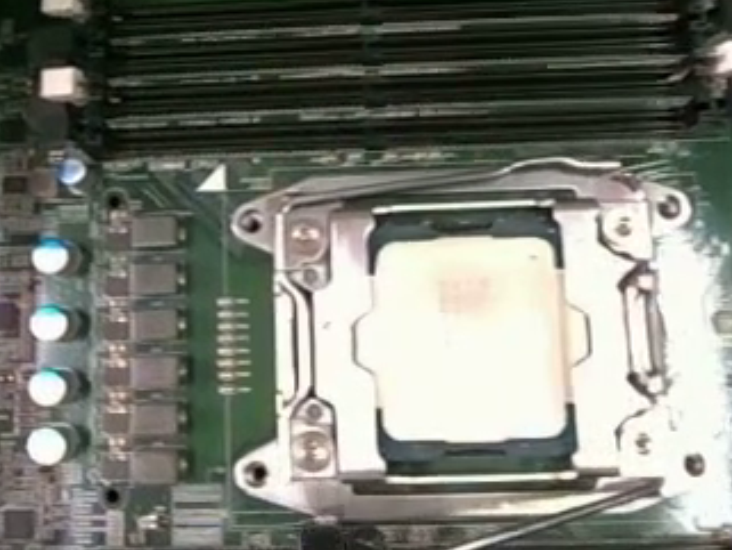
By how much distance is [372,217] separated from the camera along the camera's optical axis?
0.660 ft

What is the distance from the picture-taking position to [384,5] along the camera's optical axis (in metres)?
0.209

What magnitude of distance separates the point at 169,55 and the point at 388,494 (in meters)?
0.111

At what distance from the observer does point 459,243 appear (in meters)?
0.199

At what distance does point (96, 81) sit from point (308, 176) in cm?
5.3

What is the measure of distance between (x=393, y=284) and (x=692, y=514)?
3.14 inches

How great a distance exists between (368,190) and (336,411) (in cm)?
4.9

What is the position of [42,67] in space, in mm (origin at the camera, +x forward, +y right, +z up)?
(194, -72, 46)

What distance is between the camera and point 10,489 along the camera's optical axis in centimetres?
19.8

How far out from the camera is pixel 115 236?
0.669 feet

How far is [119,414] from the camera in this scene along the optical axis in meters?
0.199

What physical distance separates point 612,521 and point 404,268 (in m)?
0.069

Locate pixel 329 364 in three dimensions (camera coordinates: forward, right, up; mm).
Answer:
(197, -8, -19)

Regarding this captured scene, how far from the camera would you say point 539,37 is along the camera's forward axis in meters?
0.209

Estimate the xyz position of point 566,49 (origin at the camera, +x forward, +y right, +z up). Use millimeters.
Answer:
(209, 46, 52)

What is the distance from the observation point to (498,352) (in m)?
0.196

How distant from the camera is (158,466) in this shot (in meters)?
0.193
